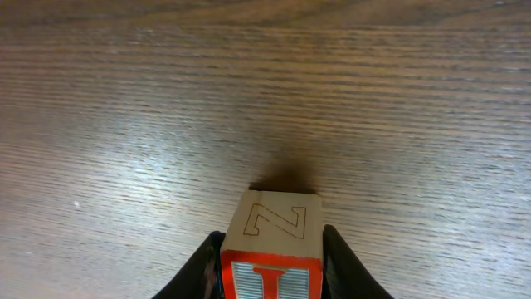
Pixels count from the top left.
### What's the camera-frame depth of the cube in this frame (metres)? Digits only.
0.08

